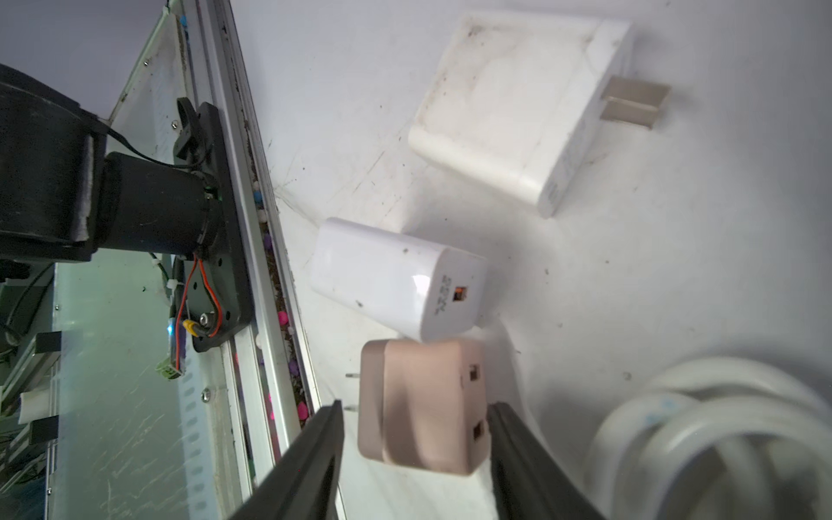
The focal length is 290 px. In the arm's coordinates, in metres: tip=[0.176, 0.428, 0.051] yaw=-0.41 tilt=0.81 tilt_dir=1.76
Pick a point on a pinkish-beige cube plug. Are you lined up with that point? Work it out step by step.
Pinkish-beige cube plug: pixel (428, 404)
Spot straight below the gripper: (423, 413)
Error right in the image ~ 0.002 m
Error up in the image ~ 0.003 m
Image right, in the arm's axes = (cos(yaw), sin(yaw)) = (cos(-0.41), sin(-0.41)) = (0.917, -0.399)
Image up, in the arm's axes = (-sin(yaw), cos(yaw)) = (0.399, 0.917)
Move = error right * image right + error up * image up = 0.002 * (0.917, -0.399) + 0.003 * (0.399, 0.917) = (0.003, 0.002) m
New position = tip + move = (0.176, 0.428) + (0.003, 0.002) = (0.179, 0.430) m
Distance to move = sqrt(0.003**2 + 0.002**2) = 0.004 m
Lined up (within 0.02 m)? 0.004 < 0.02, so yes
